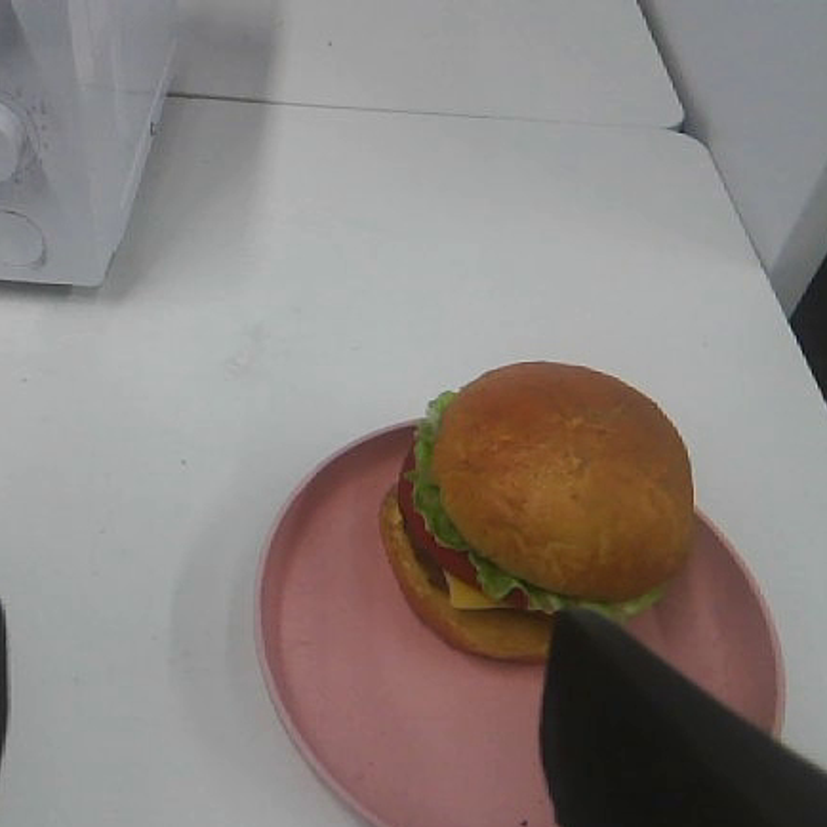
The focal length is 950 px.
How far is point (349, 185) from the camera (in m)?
0.62
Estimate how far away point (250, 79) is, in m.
0.70
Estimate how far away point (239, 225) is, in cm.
58.6
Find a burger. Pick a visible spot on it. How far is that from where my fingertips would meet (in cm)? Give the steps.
Where the fingertips would meet: pixel (286, 669), depth ~ 12.0 cm
Burger: pixel (544, 500), depth ~ 33.7 cm
Forward = object depth - fingertip depth = 33.7 - 12.0 = 21.7 cm
Right of the fingertips ~ 9.1 cm
Down from the fingertips ~ -0.4 cm
Distance = sqrt(forward**2 + right**2 + down**2) = sqrt(21.7**2 + 9.1**2 + (-0.4)**2) = 23.5 cm
